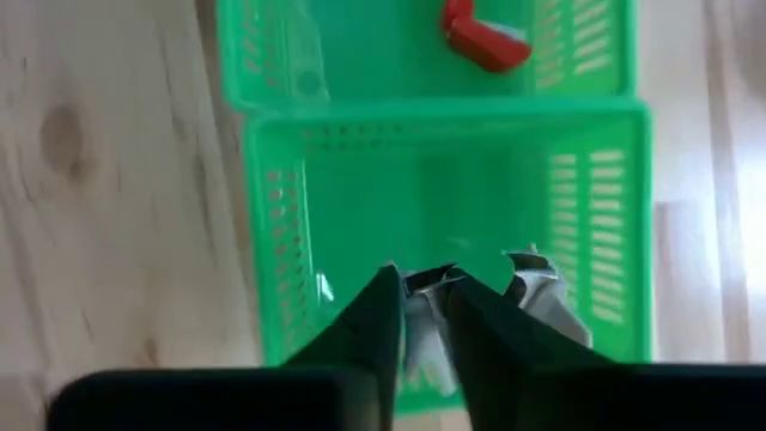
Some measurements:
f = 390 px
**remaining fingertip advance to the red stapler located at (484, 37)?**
100 mm

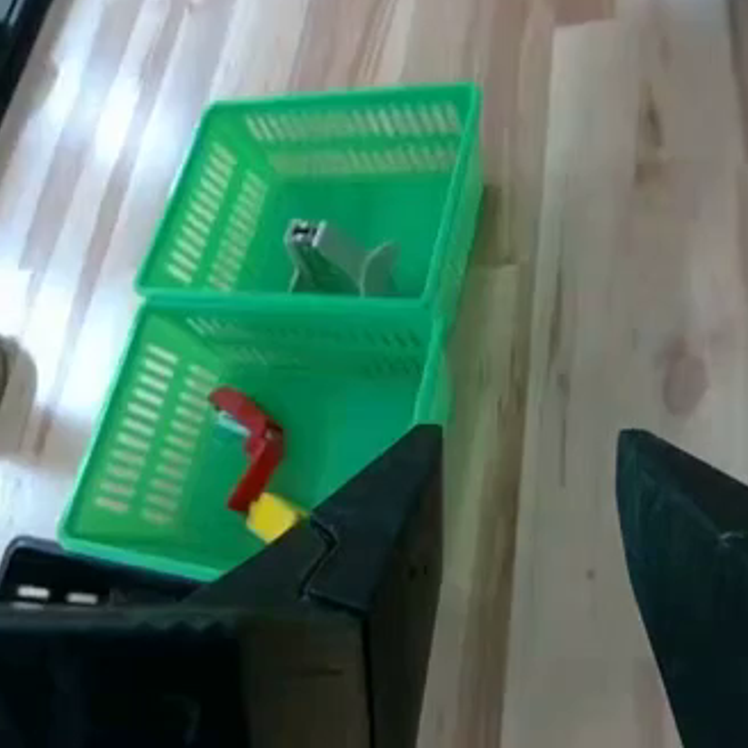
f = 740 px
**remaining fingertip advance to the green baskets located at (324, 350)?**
218 mm

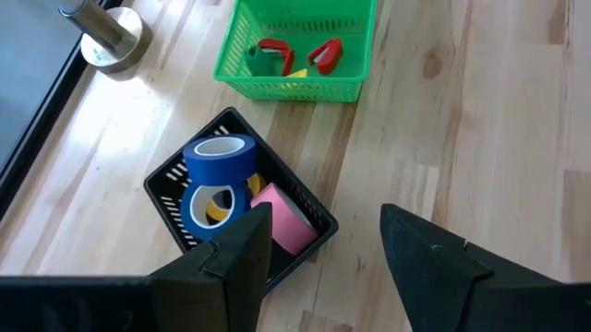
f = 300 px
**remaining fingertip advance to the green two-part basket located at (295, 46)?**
294 mm

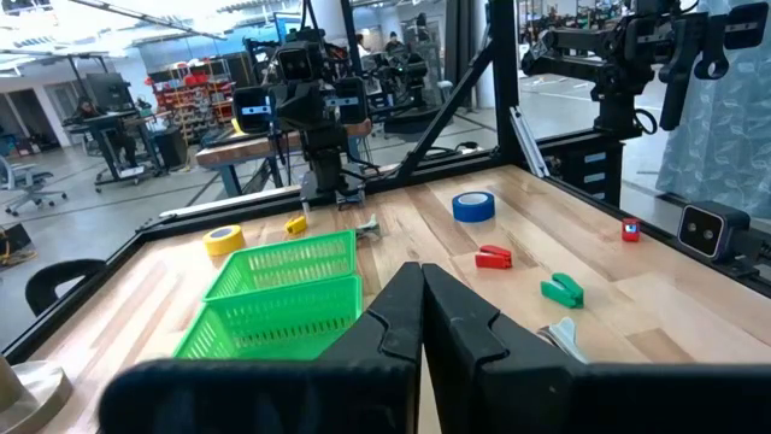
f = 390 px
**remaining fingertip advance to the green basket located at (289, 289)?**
235 mm

